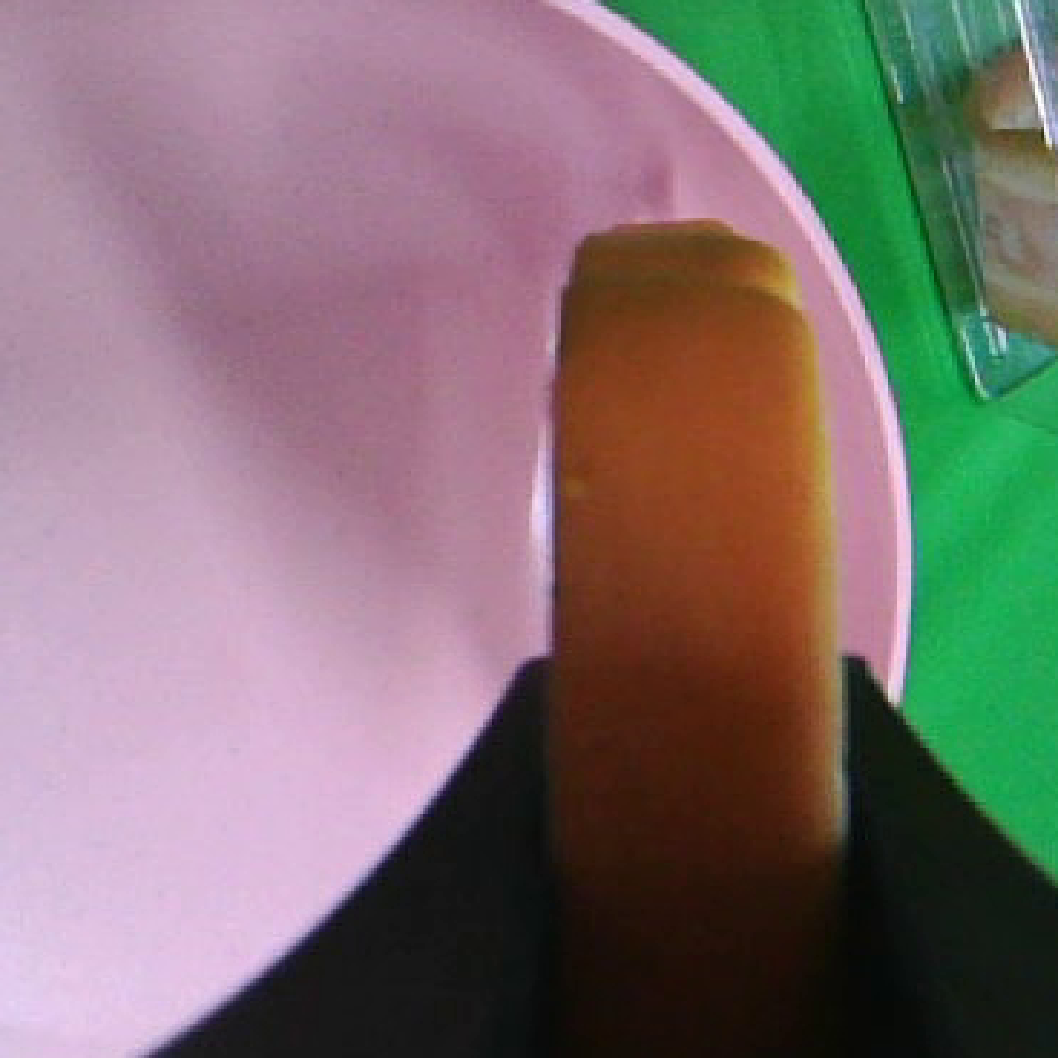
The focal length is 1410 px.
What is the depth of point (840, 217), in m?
0.27
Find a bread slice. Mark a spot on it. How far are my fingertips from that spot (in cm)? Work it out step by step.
Where the fingertips would meet: at (680, 758), depth ≈ 12.1 cm
Bread slice: at (697, 806), depth ≈ 8.4 cm
Ahead = object depth - fingertip depth = 8.4 - 12.1 = -3.7 cm
Right of the fingertips ≈ 0.1 cm
Down from the fingertips ≈ -0.7 cm
Distance = √(ahead² + right² + down²) = √((-3.7)² + 0.1² + (-0.7)²) = 3.8 cm
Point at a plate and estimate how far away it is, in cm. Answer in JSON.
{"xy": [179, 211], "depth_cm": 19.2}
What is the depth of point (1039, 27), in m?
0.22
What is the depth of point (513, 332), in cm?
22.2
